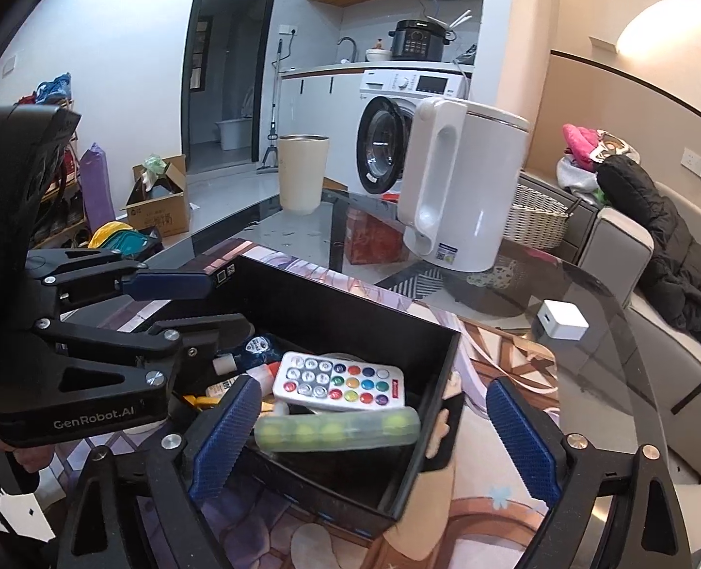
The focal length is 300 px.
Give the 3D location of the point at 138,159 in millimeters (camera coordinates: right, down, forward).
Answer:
(-1199, -713, 1246)

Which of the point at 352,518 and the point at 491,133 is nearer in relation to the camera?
the point at 352,518

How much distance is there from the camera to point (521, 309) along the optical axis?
32.0 centimetres

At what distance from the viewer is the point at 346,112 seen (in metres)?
1.57

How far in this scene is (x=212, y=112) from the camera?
3467 mm

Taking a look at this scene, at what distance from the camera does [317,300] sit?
204 mm

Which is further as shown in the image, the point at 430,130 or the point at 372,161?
the point at 372,161

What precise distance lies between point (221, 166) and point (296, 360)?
8.528 feet

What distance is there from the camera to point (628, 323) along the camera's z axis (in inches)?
12.56

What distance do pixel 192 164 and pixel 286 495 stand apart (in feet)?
10.02

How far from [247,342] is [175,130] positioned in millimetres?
1702

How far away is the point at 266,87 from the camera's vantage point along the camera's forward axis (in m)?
2.00

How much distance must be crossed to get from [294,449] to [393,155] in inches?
52.10

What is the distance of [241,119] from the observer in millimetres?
2913

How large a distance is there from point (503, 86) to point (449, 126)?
0.96 metres

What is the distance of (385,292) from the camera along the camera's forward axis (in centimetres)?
32.1

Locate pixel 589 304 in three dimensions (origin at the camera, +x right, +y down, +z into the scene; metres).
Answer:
(0.368, 0.027, 0.352)

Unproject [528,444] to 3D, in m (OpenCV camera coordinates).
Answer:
(0.052, 0.047, 0.067)

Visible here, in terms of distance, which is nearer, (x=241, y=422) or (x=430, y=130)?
(x=241, y=422)

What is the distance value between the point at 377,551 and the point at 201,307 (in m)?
0.20

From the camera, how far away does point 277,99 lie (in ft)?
6.90

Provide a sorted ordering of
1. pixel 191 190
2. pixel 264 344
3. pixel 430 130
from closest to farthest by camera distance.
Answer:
pixel 264 344 → pixel 430 130 → pixel 191 190

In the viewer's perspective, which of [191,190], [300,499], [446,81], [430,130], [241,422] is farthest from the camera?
[191,190]
